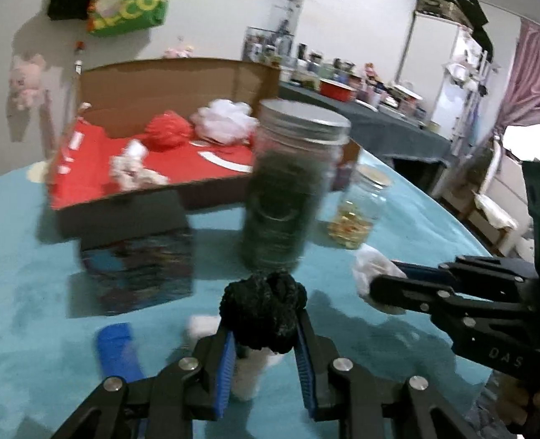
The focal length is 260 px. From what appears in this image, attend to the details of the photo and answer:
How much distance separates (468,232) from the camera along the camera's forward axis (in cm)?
34.5

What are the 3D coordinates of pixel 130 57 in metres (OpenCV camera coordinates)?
(-0.615, -0.764, 0.862)

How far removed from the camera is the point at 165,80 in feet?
1.161

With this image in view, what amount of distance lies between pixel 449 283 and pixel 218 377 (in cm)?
14.7

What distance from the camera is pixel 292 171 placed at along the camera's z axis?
0.146m

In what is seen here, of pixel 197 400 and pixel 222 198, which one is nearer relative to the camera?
pixel 197 400

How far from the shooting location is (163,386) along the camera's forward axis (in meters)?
0.060

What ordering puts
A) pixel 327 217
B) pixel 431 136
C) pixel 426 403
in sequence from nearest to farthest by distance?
pixel 426 403
pixel 327 217
pixel 431 136

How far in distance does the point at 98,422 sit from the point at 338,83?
1.322 m

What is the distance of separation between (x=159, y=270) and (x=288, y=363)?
98 mm

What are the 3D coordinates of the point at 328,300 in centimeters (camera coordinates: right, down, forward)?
(4.6, 6.2, 19.0)

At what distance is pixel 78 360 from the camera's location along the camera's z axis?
0.106m

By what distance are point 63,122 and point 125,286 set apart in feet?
1.125

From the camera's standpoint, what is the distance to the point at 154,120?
339mm

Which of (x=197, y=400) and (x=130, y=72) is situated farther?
(x=130, y=72)

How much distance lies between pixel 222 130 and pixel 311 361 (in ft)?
1.177

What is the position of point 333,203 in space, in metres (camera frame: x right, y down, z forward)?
(0.080, -0.022, 0.315)

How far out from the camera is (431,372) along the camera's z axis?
0.470ft

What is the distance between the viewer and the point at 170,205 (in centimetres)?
14.1

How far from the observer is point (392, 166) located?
140.2 cm

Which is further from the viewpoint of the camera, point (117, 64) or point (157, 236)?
point (117, 64)

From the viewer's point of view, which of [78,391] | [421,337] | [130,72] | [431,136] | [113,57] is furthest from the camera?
[431,136]

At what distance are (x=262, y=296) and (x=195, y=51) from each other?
129.3 centimetres
